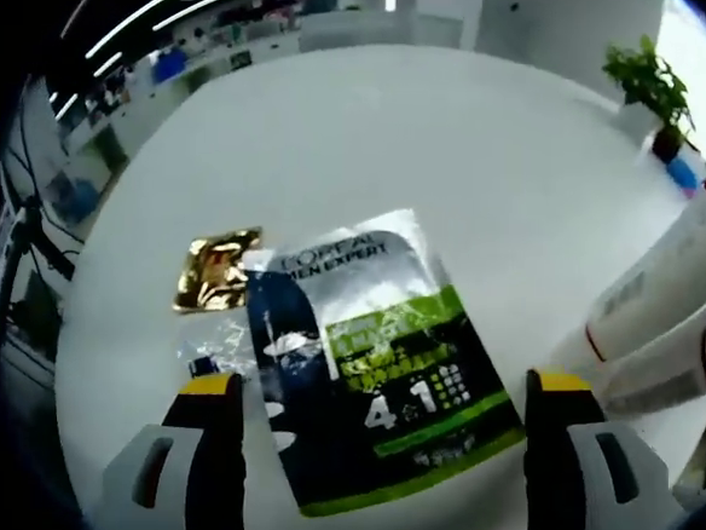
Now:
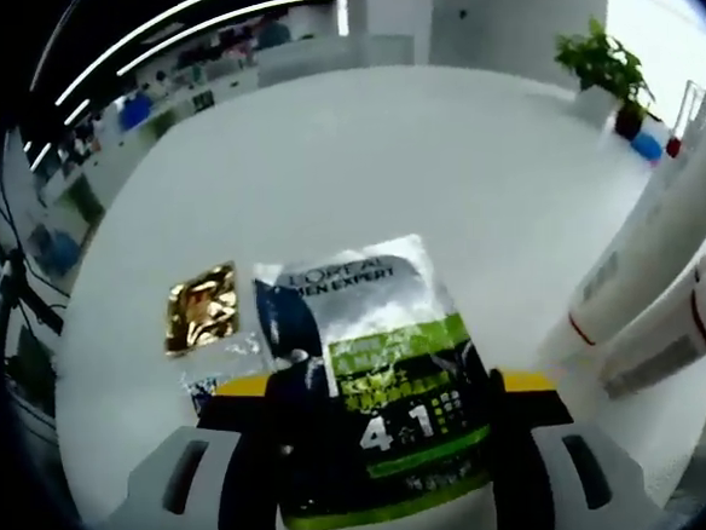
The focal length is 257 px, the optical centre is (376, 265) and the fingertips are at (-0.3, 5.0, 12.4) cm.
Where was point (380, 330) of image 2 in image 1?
[375, 309]
